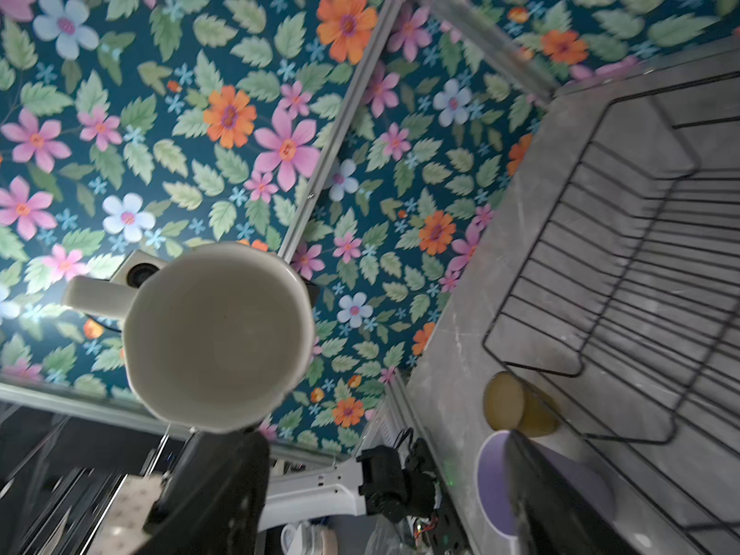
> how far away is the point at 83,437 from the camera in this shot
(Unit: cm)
83.7 centimetres
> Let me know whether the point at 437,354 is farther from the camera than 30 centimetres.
Yes
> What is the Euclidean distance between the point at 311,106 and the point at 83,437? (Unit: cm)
97.7 centimetres
